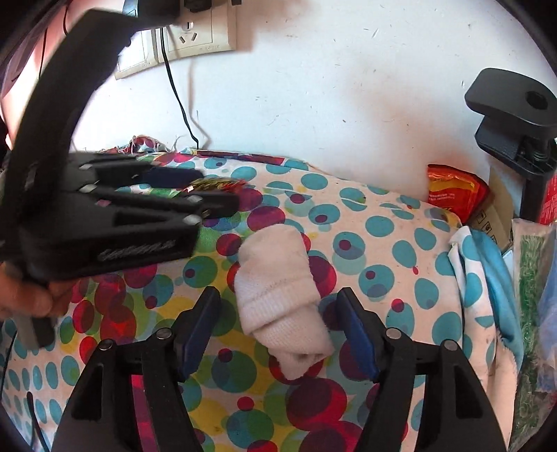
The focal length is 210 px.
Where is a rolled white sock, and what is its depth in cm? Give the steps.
Location: (282, 296)
Edge pixels: (238, 316), (318, 291)
Size in pixels = sqrt((318 - 238)^2 + (316 - 291)^2) = 84 px
Physical size ≈ 3.9 cm
Distance = focal length * physical size / size in pixels = 210 * 3.9 / 84 = 9.8 cm
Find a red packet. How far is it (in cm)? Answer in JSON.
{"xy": [453, 195], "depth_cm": 16.9}
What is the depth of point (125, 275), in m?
0.14
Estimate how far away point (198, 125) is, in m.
0.21
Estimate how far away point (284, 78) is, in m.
0.15
